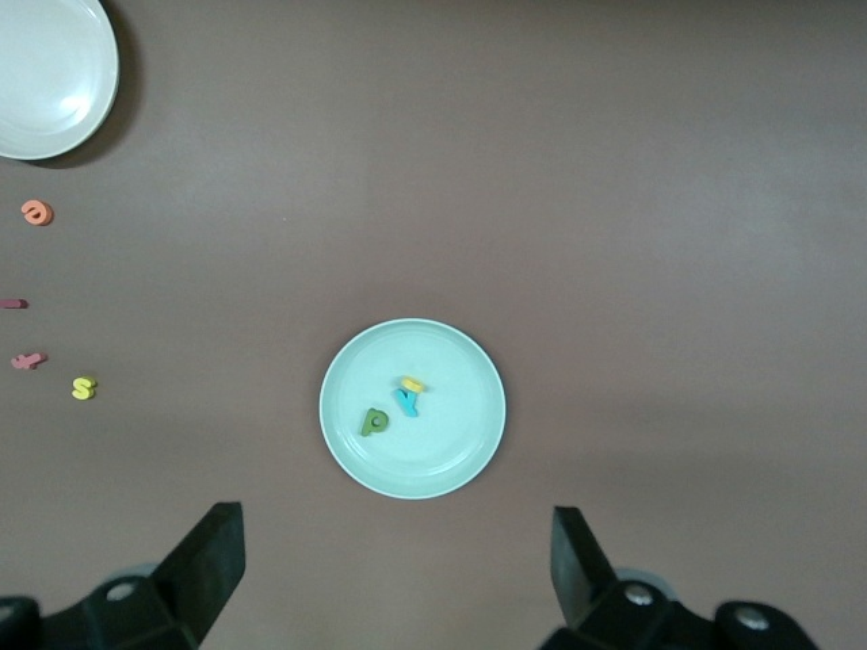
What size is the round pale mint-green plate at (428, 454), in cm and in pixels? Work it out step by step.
Real size ≈ 19.7 cm
Edge pixels: (320, 408), (504, 408)
Size in the image = 504 − 320 = 184 px
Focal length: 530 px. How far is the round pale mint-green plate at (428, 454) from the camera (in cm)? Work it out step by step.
Depth = focal length × real size / size in the image = 530 × 19.7 / 184 = 56.7 cm
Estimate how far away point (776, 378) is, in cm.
57.0
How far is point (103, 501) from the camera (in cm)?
60.4
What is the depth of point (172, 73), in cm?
54.2
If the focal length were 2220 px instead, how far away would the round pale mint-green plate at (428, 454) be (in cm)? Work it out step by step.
Depth = focal length × real size / size in the image = 2220 × 19.7 / 184 = 237.7 cm
